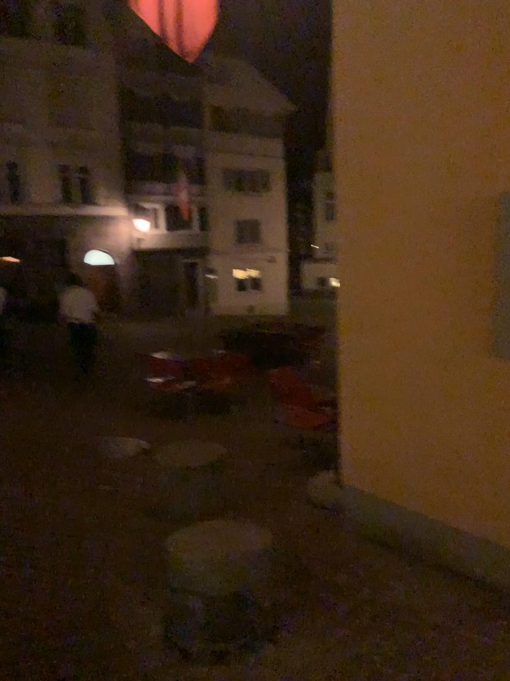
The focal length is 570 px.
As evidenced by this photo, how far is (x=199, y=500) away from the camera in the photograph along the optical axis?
388 centimetres

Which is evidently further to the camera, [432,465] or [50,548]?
[50,548]

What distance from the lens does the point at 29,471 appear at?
457 cm

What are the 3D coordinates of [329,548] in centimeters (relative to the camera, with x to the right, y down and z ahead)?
(42, 118, 313)

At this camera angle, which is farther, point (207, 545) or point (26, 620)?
point (26, 620)

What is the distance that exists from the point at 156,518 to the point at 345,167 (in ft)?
8.07

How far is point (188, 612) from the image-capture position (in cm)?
235

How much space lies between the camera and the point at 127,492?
13.9 feet

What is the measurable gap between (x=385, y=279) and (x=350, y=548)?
4.81 feet

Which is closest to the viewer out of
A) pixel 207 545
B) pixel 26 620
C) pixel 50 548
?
pixel 207 545

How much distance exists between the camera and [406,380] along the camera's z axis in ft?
9.51

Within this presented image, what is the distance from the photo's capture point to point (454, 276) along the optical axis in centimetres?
263

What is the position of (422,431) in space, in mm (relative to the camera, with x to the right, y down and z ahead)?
(849, 493, 2863)

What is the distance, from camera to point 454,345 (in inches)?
105

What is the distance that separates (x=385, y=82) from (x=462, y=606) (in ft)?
8.06

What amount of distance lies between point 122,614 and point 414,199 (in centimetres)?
240

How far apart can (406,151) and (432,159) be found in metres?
0.16

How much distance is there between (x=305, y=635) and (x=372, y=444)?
3.55 ft

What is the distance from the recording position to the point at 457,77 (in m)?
2.49

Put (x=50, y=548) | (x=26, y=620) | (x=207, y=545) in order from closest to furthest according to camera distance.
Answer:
(x=207, y=545)
(x=26, y=620)
(x=50, y=548)

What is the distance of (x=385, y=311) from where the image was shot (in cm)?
296

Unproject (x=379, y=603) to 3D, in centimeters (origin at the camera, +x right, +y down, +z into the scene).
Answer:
(57, 123, 259)
